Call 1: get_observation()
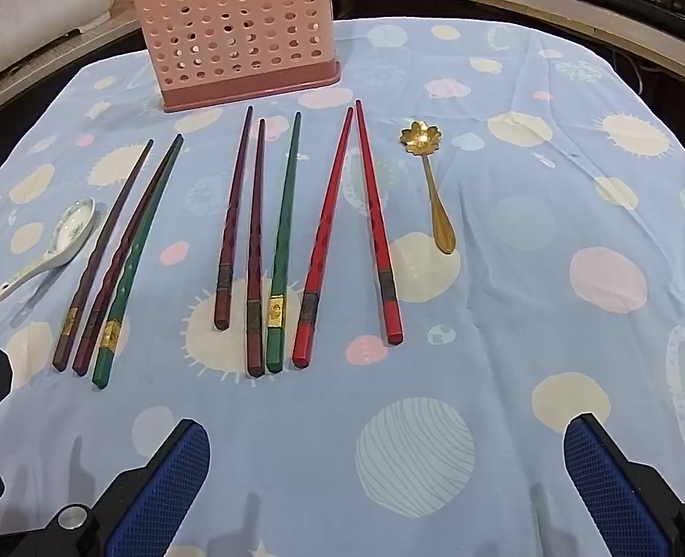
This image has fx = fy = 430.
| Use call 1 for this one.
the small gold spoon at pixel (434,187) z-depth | 27.1 cm |
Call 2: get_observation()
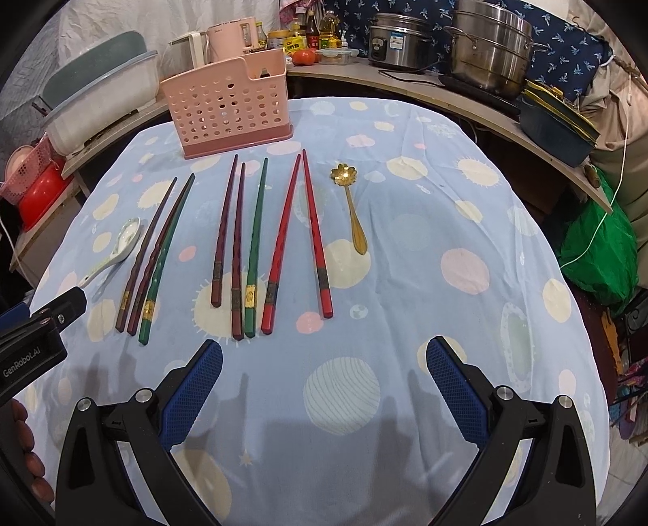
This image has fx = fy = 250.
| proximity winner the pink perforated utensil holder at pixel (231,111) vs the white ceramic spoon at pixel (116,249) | the white ceramic spoon |
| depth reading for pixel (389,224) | 22.6 cm |
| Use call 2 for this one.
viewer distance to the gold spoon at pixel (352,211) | 23.8 cm |
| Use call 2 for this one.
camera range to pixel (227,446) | 12.0 cm |
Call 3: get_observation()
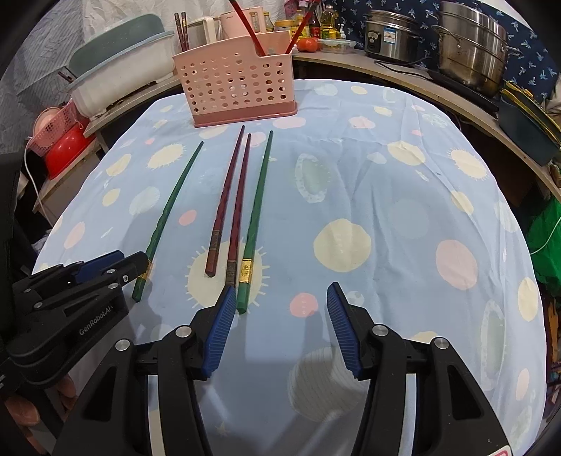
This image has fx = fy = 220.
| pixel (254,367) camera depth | 11.9 cm |
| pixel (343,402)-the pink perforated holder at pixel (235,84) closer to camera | pixel (343,402) |
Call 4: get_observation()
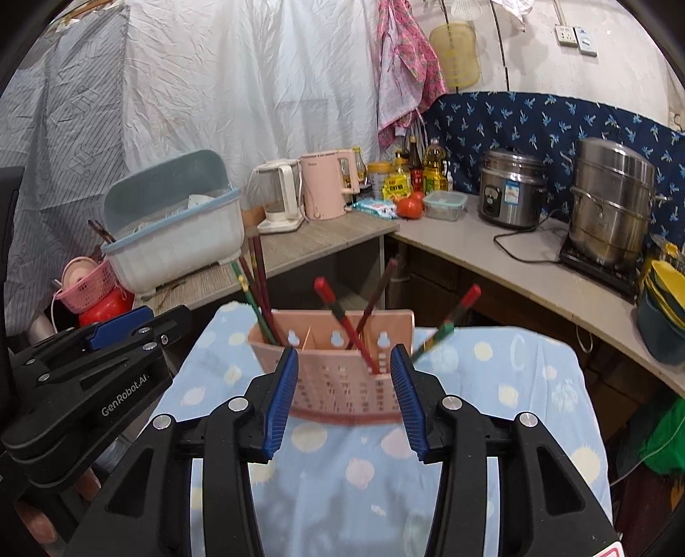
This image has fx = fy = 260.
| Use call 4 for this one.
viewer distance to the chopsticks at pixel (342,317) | 21.2 cm |
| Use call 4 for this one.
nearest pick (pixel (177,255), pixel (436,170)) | pixel (177,255) |
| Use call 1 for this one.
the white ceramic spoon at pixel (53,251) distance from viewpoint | 27.0 cm |
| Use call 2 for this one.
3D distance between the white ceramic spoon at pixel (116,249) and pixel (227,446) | 24.9 cm |
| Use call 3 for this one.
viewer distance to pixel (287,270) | 16.1 cm |
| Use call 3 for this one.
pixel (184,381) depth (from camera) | 5.1 cm |
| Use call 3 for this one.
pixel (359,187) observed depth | 20.1 cm |
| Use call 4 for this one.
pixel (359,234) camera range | 75.2 cm |
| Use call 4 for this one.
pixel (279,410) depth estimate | 8.2 cm |
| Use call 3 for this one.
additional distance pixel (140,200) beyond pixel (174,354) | 16.7 cm |
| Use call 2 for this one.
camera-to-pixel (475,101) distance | 53.0 cm |
